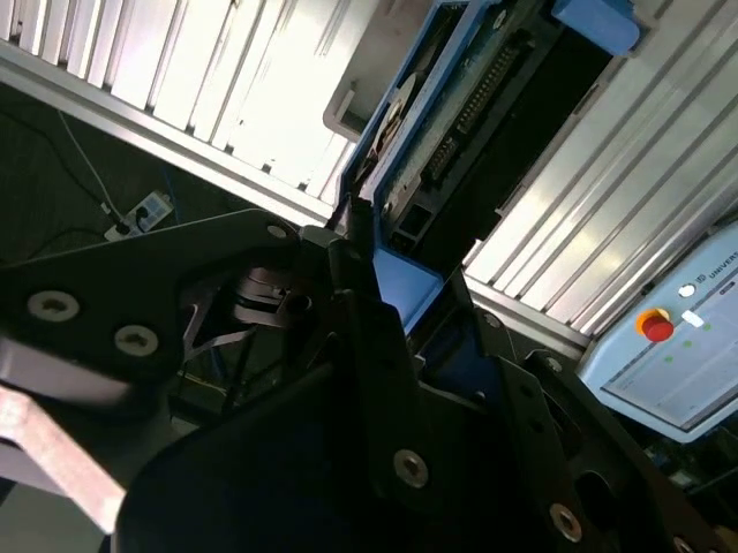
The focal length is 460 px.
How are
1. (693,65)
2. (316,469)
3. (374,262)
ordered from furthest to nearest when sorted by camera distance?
(693,65) > (374,262) > (316,469)

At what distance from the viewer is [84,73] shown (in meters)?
0.41

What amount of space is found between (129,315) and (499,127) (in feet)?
0.28

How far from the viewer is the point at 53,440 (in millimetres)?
60

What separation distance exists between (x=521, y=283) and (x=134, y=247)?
0.50m

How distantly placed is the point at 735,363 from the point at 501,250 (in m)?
0.33

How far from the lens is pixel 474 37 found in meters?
0.12

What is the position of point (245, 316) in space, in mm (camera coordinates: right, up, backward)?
(-28, -10, -105)

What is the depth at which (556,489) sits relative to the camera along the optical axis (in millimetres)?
73

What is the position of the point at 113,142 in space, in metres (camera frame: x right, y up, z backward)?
(-0.701, 0.367, -1.257)

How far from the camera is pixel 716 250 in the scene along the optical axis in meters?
0.47

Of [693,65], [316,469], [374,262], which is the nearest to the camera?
[316,469]

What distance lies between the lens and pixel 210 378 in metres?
1.58

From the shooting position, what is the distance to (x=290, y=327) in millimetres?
111

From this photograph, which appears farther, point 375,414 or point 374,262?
point 374,262

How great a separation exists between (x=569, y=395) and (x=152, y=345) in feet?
0.30

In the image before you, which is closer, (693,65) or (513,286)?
(693,65)

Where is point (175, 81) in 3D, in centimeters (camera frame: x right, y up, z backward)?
(-17.5, 17.7, -41.6)

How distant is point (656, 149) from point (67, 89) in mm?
567

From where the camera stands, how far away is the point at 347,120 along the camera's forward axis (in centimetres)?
41.3

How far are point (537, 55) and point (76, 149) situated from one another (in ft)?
4.83

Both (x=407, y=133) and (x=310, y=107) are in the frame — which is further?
(x=310, y=107)

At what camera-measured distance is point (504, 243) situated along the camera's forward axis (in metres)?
0.50
